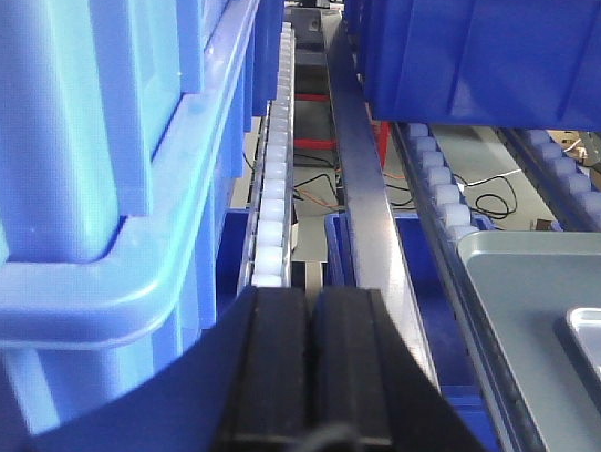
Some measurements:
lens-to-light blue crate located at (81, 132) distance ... 161 mm
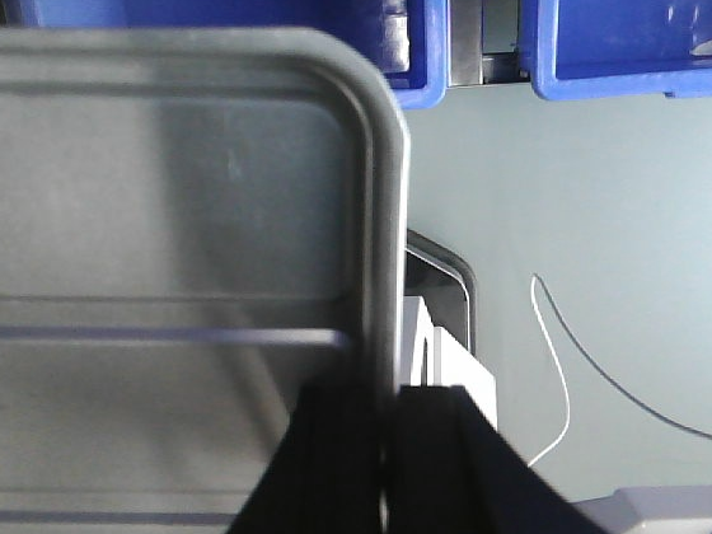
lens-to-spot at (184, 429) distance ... 132 mm
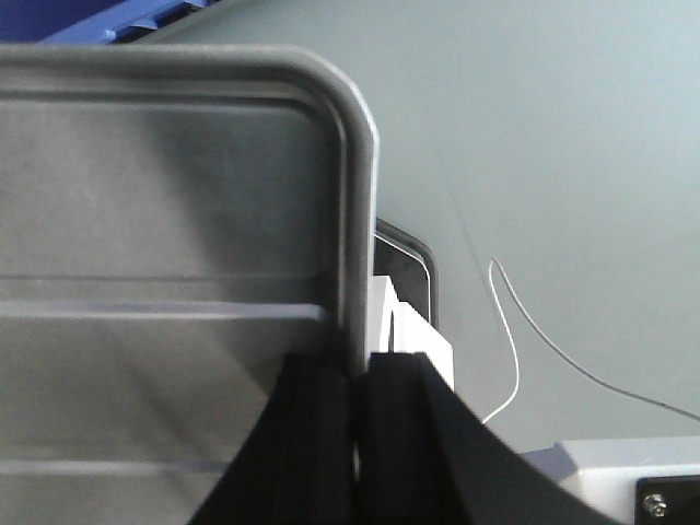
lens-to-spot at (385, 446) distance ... 87 mm
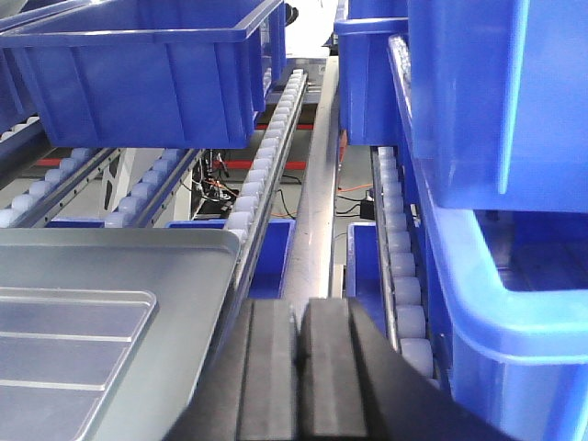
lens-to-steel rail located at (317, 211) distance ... 520 mm
